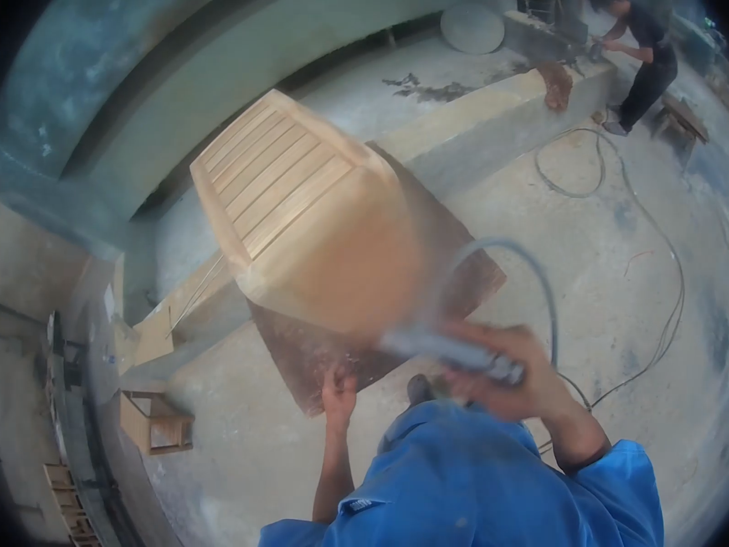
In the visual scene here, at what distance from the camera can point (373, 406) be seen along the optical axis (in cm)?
137.3

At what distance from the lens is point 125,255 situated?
2.05m

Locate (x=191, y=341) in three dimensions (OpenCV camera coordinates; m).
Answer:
(-1.167, 0.456, 1.588)

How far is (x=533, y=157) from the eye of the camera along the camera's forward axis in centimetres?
147.7

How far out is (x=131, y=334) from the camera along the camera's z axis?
1.49m

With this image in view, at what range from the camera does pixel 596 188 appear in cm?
127.2

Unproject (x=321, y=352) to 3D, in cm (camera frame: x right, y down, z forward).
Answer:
(-13.2, 24.2, 82.7)

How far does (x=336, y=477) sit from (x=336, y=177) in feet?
1.68

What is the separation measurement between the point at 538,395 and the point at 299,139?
1.746 ft

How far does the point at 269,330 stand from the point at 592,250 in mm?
1625

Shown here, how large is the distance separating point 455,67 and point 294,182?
96.12 inches

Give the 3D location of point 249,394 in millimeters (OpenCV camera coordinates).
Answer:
(-736, 770, 1560)

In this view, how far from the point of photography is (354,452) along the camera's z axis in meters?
1.45

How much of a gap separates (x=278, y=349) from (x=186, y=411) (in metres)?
1.70

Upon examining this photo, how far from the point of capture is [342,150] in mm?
431

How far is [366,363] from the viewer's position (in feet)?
2.42

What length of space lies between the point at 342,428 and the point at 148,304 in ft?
7.74

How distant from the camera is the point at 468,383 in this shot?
0.19 meters
